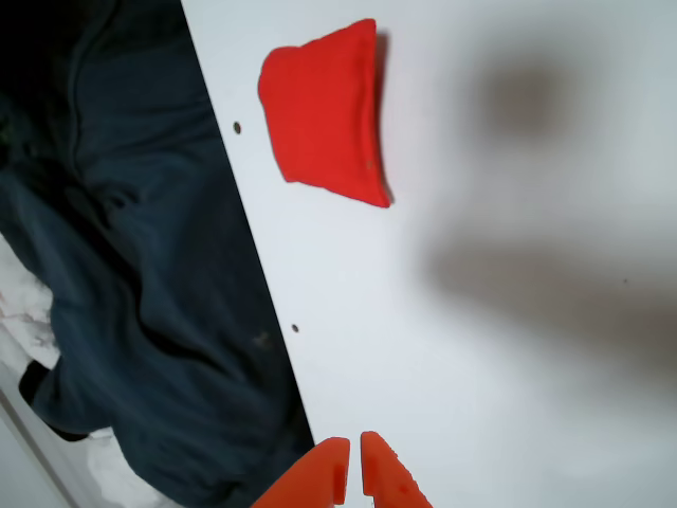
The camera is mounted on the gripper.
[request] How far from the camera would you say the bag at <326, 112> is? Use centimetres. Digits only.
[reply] 17.2
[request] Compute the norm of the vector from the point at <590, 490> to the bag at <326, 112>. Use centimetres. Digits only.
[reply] 23.5
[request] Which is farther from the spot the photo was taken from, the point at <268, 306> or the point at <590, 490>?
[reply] point at <268, 306>
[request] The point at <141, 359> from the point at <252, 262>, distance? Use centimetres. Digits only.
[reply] 19.3
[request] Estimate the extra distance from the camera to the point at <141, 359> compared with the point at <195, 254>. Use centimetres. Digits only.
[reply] 6.4
